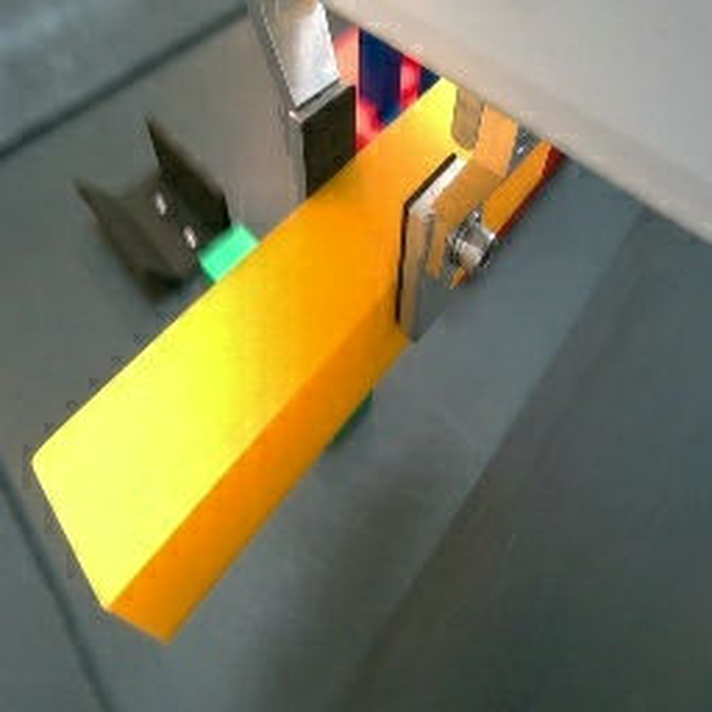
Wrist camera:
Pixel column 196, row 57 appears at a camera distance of 56 cm.
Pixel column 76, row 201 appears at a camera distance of 44 cm.
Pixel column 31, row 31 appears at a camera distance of 48 cm.
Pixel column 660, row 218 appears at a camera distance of 40 cm.
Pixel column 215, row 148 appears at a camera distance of 48 cm.
